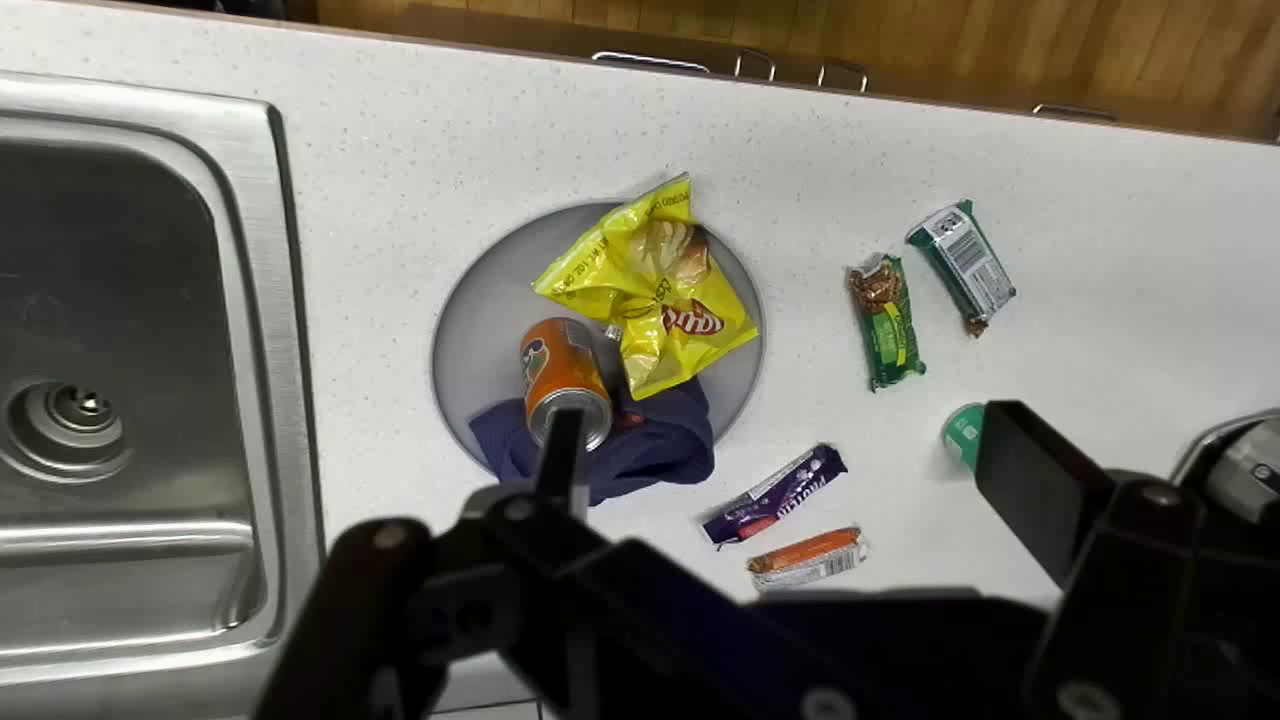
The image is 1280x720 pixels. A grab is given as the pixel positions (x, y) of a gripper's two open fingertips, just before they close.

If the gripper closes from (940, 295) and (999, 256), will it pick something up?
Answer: Yes

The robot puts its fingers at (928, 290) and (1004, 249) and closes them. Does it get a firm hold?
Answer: Yes

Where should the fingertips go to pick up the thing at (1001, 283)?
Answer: [[935, 292], [998, 247]]

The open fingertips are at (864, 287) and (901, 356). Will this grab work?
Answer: No

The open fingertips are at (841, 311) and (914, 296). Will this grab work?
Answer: Yes

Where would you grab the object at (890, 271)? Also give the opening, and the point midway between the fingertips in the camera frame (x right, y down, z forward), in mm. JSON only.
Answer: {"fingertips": [[851, 334], [912, 305]], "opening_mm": 58, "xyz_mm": [201, -27, 624]}

